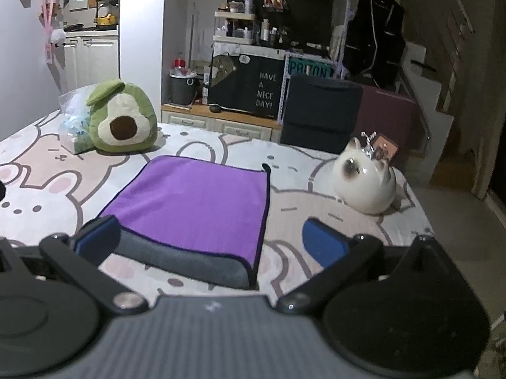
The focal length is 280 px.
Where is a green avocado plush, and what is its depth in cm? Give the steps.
Pixel: (122, 114)
Edge pixels: (118, 79), (125, 152)
Span in the image = √((125 - 118)² + (152 - 79)²) = 73 px
Real span ≈ 18.8 cm
Distance = focal length · real span / span in the image = 280 · 18.8 / 73 = 72.1 cm
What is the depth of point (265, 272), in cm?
41.2
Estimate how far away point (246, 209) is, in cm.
54.5
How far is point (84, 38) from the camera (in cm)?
240.9
